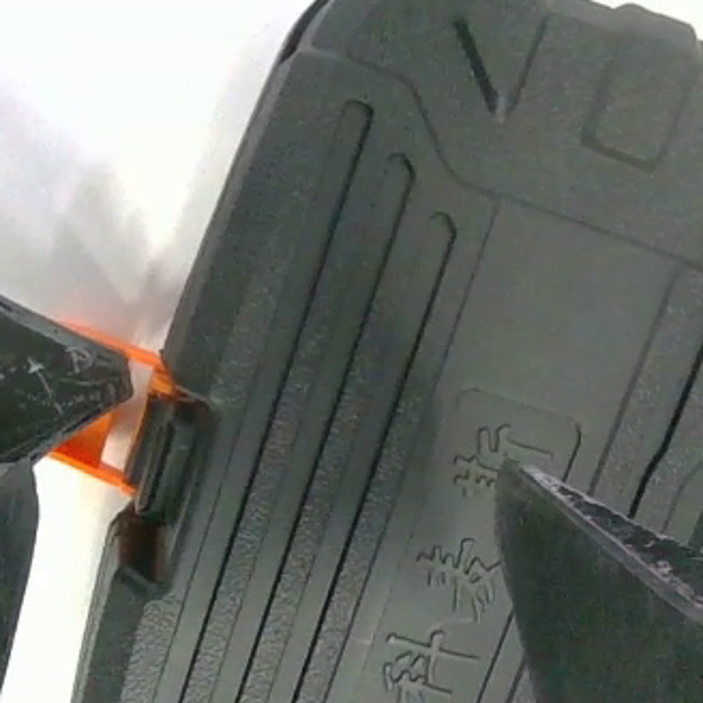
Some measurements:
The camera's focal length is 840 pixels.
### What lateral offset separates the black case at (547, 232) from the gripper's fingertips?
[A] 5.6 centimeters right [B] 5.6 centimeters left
A

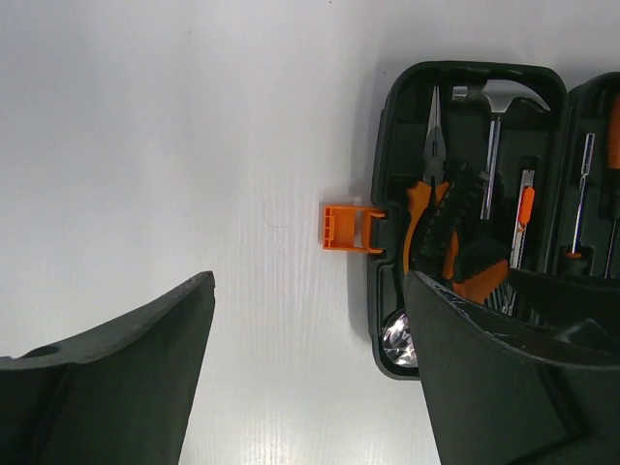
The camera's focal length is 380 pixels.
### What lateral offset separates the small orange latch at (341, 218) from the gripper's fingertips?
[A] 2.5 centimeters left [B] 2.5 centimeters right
B

